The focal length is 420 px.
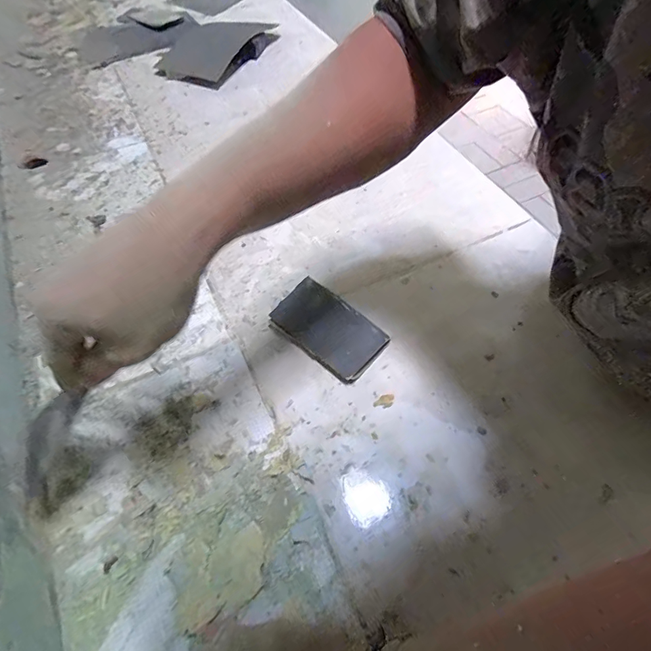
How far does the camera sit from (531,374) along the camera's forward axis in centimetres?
41.1

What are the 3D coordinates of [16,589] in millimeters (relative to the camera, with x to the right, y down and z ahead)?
(-204, 175, 275)

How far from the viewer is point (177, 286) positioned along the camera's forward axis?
21.4 centimetres

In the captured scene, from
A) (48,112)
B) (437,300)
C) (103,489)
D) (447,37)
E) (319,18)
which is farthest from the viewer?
(319,18)

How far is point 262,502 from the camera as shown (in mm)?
346

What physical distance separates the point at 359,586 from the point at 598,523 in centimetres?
19.7

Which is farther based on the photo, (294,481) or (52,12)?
(52,12)

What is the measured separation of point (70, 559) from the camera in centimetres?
32.6

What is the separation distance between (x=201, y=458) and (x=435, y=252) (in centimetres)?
34.8

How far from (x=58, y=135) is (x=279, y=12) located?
514 millimetres

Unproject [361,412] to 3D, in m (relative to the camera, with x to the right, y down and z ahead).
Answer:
(0.034, 0.082, 0.391)

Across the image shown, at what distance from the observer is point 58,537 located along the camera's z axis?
1.102 ft

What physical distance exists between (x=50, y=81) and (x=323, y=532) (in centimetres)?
87.4

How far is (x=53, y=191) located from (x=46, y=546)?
457 millimetres

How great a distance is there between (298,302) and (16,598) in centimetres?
31.7

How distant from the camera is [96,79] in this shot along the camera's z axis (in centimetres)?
75.1

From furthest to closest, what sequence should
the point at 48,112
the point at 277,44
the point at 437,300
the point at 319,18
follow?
the point at 319,18, the point at 277,44, the point at 48,112, the point at 437,300

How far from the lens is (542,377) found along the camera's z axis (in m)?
0.41

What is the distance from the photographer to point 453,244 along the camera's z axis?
0.51 meters

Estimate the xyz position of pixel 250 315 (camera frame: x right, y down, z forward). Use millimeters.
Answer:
(-82, -11, 456)

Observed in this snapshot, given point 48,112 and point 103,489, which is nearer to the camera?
point 103,489

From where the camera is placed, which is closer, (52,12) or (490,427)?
(490,427)

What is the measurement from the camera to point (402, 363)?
0.42 meters
